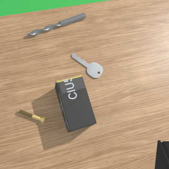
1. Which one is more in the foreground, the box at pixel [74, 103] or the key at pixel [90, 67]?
the box
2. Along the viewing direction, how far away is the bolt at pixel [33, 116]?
373 mm
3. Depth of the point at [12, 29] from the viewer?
408 mm
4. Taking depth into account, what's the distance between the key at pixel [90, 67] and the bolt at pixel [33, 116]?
119 mm
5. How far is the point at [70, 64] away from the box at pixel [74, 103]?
83 mm
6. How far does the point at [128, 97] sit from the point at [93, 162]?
116 mm
